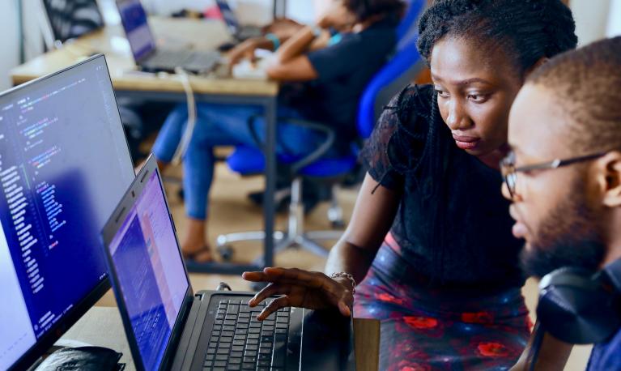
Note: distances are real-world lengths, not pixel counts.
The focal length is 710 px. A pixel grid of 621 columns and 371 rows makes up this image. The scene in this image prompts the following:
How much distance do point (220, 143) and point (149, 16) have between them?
1.34m

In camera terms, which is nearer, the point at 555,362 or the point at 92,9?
the point at 555,362

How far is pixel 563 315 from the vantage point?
821mm

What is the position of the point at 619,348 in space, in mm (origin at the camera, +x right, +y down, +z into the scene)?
(344, 181, 792)

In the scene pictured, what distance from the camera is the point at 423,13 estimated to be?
4.32 feet

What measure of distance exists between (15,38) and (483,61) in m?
2.87

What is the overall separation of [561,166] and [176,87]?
174 centimetres

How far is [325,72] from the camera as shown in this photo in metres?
2.44

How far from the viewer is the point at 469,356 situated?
4.15ft

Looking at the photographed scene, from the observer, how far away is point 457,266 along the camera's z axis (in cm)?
138

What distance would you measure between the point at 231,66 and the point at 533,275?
1.71m

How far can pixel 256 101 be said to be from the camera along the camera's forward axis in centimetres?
235

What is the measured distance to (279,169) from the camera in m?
2.47

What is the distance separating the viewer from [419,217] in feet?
4.57

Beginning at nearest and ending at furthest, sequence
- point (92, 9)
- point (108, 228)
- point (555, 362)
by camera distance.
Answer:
point (108, 228) < point (555, 362) < point (92, 9)

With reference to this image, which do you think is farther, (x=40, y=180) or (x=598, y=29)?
(x=598, y=29)

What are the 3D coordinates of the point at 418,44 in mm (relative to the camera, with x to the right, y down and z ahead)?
(199, -258, 1309)

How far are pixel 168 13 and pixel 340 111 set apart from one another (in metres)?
1.81

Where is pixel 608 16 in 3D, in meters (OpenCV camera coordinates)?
(1.56, -0.89, 3.74)

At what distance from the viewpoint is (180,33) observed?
10.7 ft

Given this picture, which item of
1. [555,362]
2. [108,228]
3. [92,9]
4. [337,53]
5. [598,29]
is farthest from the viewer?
[598,29]

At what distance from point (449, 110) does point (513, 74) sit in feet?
0.38

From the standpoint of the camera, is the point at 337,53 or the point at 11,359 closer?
the point at 11,359
